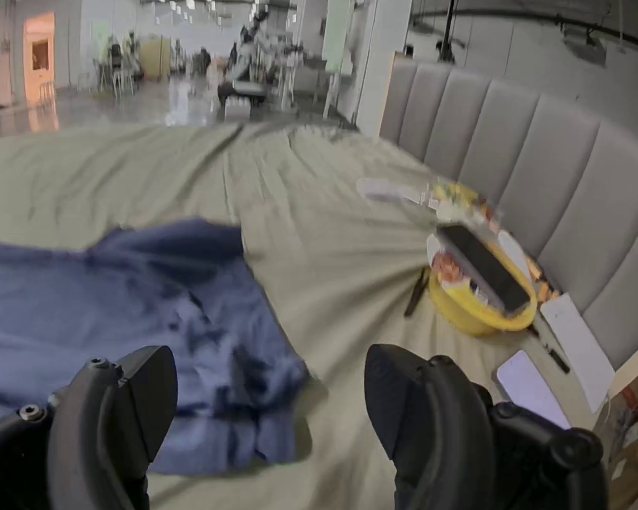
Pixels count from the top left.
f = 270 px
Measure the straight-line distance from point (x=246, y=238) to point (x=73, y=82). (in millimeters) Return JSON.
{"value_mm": 7348}

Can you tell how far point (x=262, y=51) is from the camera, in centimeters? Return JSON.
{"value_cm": 310.4}

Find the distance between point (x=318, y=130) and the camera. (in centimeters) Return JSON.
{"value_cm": 93.2}

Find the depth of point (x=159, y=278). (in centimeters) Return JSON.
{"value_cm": 25.0}

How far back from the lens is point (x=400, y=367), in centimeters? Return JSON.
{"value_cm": 9.1}

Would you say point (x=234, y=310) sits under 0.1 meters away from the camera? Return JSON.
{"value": false}

